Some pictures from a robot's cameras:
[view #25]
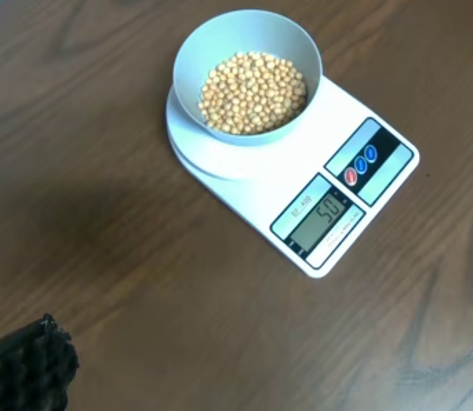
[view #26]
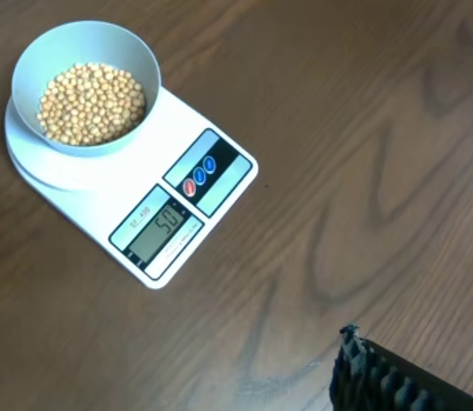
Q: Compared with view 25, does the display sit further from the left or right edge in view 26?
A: Right
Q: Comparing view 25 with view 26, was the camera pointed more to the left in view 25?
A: Yes
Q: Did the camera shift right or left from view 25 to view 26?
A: Right
